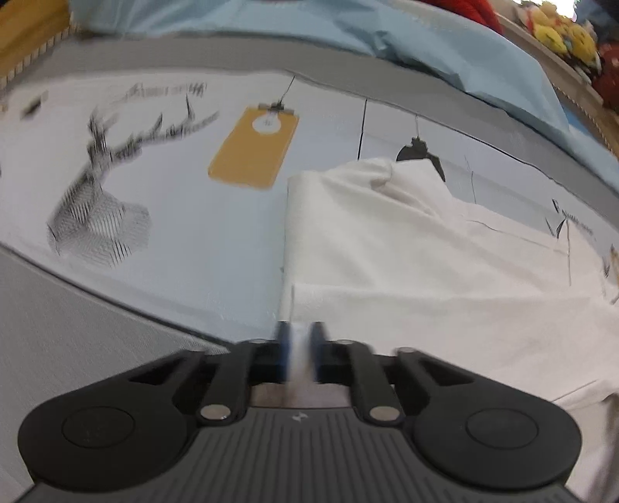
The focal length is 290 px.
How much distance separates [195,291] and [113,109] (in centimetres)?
29.4

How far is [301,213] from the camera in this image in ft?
0.709

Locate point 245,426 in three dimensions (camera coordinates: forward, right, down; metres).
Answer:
(0.055, -0.013, 0.037)

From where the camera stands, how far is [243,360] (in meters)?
0.088

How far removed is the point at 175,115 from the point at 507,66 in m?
0.590

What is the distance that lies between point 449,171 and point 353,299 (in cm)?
21.1

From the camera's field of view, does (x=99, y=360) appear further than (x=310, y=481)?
Yes

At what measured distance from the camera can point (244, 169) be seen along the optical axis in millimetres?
251

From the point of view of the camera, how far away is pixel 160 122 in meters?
0.272

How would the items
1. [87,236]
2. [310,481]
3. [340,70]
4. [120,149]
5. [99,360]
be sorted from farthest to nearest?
[340,70]
[120,149]
[87,236]
[99,360]
[310,481]

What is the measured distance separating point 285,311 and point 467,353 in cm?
15.2

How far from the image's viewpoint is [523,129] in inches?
15.33

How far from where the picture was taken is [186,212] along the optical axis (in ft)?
0.735

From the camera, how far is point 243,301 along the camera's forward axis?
0.197 metres

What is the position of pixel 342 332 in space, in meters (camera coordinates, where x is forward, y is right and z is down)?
(0.180, 0.026, 0.047)

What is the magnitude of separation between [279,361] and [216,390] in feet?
0.109

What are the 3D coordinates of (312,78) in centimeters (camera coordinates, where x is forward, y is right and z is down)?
(34.2, 1.2, -25.2)

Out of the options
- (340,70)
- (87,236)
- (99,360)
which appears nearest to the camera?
(99,360)

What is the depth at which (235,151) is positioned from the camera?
26.0 centimetres

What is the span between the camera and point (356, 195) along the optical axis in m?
0.224

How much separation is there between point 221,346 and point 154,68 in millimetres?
427

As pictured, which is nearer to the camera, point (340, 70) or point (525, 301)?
point (525, 301)

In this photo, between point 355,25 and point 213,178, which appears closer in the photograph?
point 213,178
